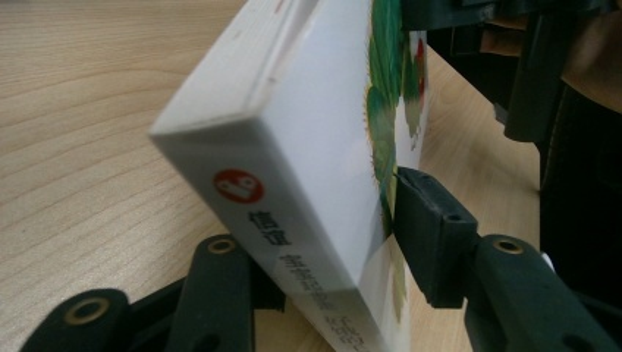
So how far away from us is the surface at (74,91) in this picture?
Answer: About 13.5 centimetres
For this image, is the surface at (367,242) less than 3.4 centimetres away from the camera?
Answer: No
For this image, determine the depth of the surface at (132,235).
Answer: About 11.6 centimetres
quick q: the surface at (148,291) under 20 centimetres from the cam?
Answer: Yes
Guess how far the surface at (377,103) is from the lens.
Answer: About 9.0 centimetres
